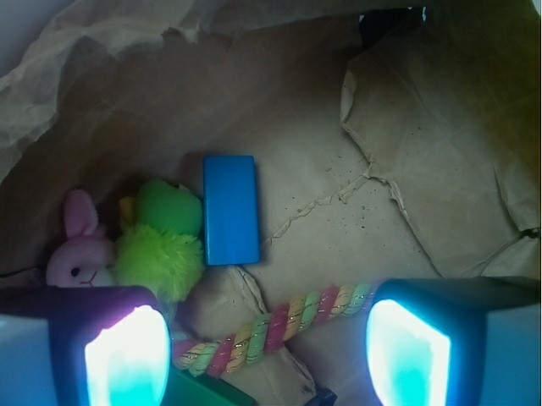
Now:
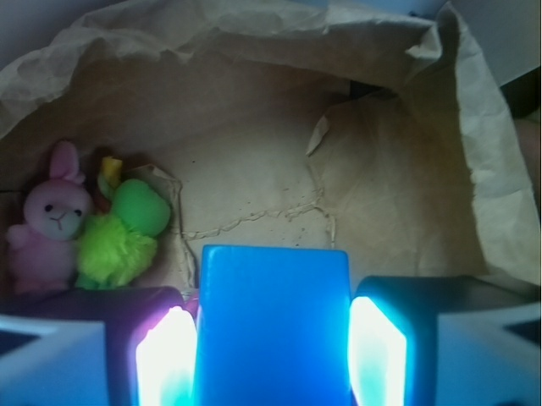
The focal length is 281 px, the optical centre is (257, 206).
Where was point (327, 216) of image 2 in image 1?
[386, 183]
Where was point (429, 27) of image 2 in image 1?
out of view
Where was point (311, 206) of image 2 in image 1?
[364, 179]
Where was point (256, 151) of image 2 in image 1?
[282, 139]
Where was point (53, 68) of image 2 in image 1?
[28, 93]
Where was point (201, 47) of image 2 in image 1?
[200, 17]
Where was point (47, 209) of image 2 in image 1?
[73, 273]
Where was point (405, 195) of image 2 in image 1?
[462, 133]
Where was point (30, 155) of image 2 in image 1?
[38, 221]
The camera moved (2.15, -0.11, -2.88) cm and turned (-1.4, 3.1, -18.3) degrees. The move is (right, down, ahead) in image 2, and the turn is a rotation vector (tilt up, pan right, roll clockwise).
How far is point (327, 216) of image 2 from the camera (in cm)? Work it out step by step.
In image 1: (386, 183)
Lens distortion: small
Corrected for the turn = (386, 183) rotated by (1.4, -3.1, 18.3) degrees = (370, 215)
Parallax in x = 370 - 327 = 43 px
Pixels from centre = 370 - 257 = 113 px
Depth = (focal length · move right - pixels from centre · move ahead) / parallax = (281 · 2.15 - 113 · (-2.88)) / 43 = (604.15 - (-325.44)) / 43 = 929.59 / 43 = 21.6 cm
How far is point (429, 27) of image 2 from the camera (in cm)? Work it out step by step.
In image 1: out of view, so can't triangulate
Depth by eye ≈ 8.2 cm
